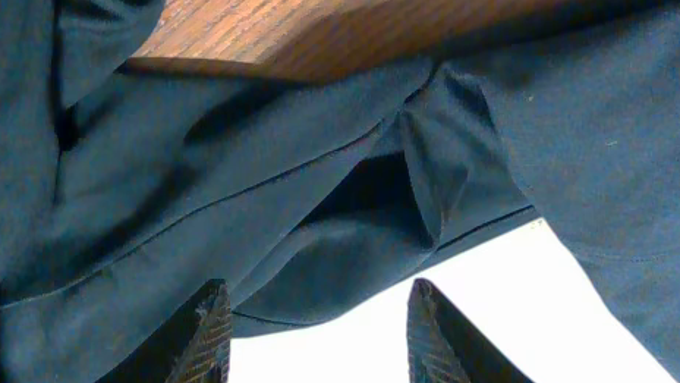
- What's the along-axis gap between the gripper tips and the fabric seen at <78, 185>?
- 3.6 in from the fingertips.
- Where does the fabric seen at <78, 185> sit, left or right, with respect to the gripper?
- Looks like left.
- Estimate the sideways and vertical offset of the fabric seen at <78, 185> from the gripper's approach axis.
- You'd move 3.8 in to the left and 0.9 in down.
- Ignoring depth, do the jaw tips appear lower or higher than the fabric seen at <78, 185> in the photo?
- In the photo, the jaw tips appear lower than the fabric seen at <78, 185>.
